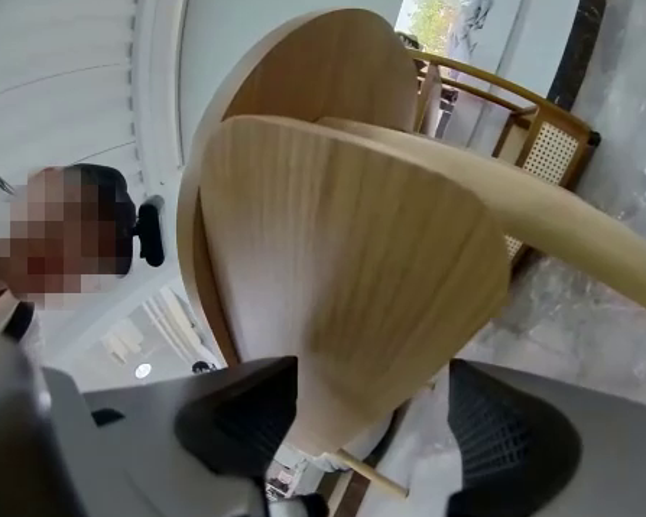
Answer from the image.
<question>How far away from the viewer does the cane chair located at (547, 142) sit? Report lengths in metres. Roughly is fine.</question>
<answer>Roughly 0.32 m.</answer>
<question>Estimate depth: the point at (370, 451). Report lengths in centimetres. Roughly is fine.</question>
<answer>Looks like 105 cm.</answer>
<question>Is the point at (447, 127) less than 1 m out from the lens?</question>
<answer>Yes.</answer>
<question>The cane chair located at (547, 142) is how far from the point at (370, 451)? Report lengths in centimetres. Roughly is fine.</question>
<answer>Somewhere around 168 cm.</answer>
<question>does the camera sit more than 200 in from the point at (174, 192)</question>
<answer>No.</answer>
